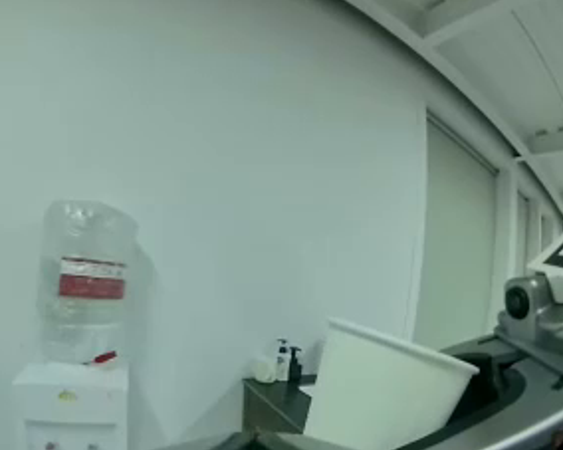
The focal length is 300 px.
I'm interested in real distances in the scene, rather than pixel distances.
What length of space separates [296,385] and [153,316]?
0.617m

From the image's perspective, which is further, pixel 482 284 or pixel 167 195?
pixel 482 284

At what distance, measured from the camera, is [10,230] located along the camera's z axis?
0.730 meters

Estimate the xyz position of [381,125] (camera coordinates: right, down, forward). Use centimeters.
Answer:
(55.7, -56.4, 167.7)

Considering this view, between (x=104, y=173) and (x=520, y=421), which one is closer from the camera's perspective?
(x=520, y=421)

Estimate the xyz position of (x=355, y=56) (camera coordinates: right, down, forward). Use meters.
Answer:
(0.421, -0.959, 1.650)

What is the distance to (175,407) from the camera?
35.41 inches

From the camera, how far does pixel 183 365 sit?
3.098ft

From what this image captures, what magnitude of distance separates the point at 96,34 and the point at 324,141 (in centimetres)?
103.9

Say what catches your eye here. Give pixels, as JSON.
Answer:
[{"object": "cup", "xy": [391, 381]}, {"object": "white water dispenser", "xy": [70, 411]}]

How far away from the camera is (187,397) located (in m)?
0.929

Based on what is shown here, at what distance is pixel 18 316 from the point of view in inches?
27.46

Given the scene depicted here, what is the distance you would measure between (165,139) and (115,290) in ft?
1.894

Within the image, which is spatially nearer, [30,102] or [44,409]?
[44,409]

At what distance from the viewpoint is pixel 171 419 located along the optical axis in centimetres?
88.3

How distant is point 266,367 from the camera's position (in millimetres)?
1048

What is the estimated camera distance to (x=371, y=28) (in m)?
1.787

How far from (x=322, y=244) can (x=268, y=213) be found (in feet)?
0.977
